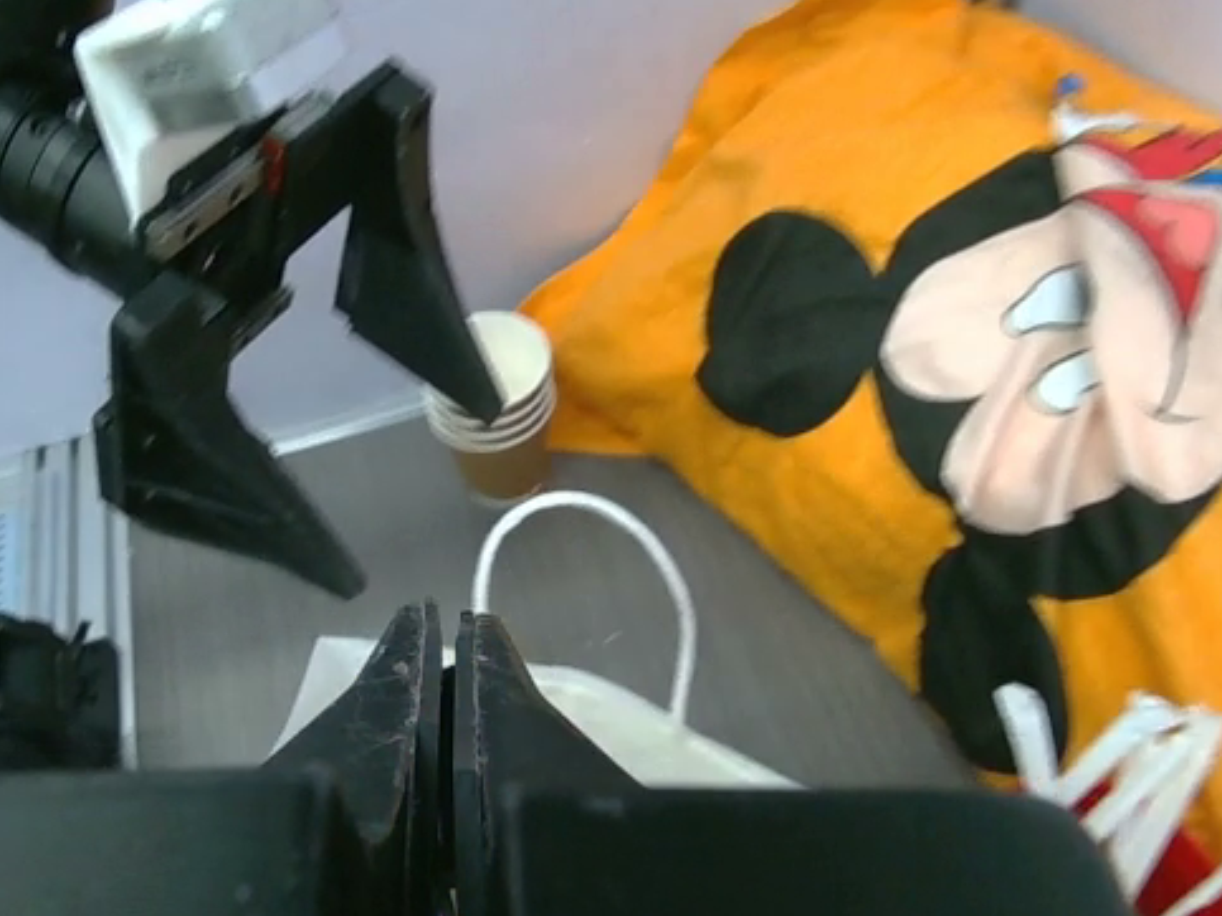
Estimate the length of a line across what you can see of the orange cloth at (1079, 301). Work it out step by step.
True size ≈ 34.7 cm
Edges: (857, 628), (1208, 114)
Apparent size = √((1208 - 857)² + (628 - 114)²) = 622 px
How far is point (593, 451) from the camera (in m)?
0.77
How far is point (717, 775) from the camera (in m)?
0.36
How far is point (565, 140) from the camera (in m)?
0.73
